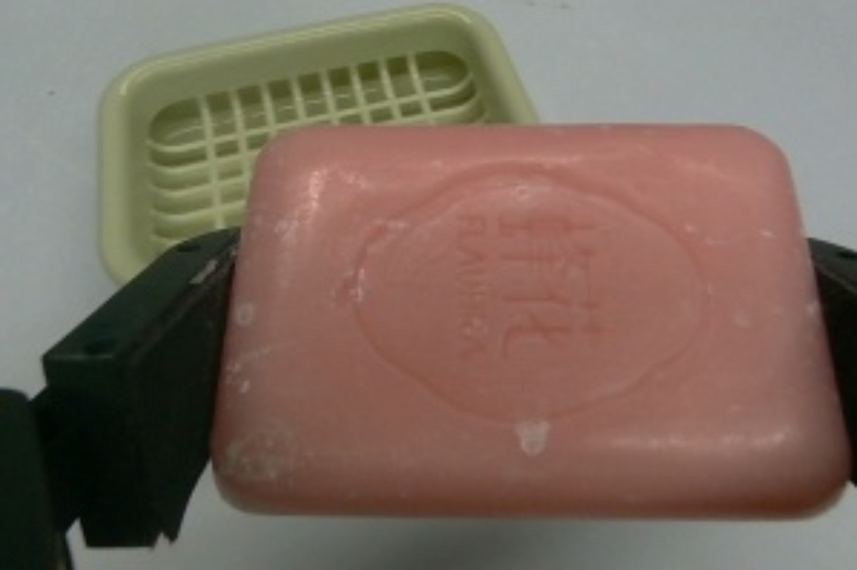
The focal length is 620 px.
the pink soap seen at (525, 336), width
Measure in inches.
1.9 in.
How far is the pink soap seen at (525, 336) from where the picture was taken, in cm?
7.5 cm.
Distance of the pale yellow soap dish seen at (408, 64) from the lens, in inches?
8.2 in.
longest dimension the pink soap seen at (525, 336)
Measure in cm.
7.3 cm.
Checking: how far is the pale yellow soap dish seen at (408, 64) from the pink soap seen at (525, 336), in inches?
5.9 in.
